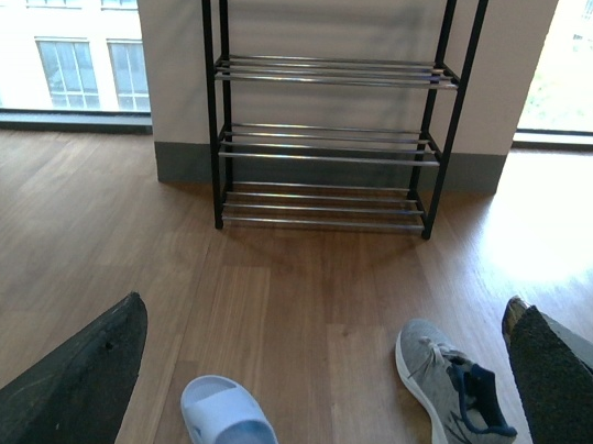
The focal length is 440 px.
The point at [313, 247] and the point at [401, 337]: which is further from the camera?
Answer: point at [313, 247]
Next: depth of the point at [309, 302] minus depth of the point at [398, 408]. (Unit: cm) Number only.
Answer: 16.7
Estimate the distance between the camera and the point at [29, 20]. (Unit: cm) Number only.
Answer: 162.7
Compute the depth of the point at [2, 192] in camera coordinates. (Unit: cm) Number only.
Answer: 111.4
distance from camera to the point at [116, 281]? (Unit: cm) Number only.
Answer: 83.5
